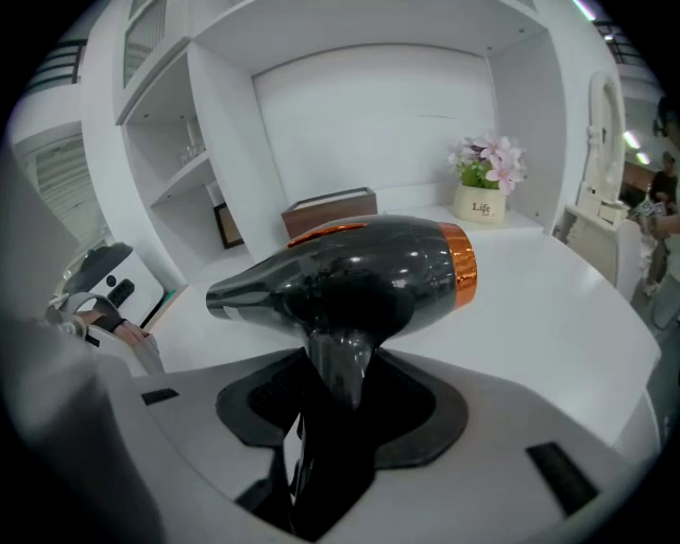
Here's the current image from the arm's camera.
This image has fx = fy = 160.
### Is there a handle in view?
Yes.

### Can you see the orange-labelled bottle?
No.

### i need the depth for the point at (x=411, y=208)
It's roughly 42.6 centimetres from the lens.

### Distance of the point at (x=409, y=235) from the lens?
8.1 centimetres from the camera.

